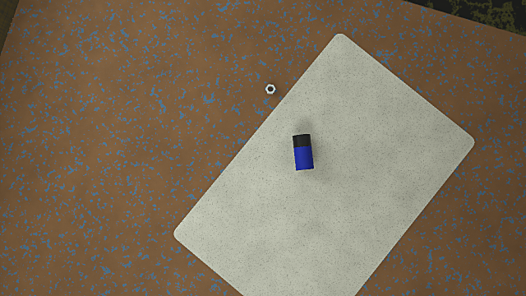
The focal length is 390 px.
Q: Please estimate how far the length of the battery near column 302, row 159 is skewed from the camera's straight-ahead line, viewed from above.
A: about 4 degrees
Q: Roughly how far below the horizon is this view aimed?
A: about 87 degrees
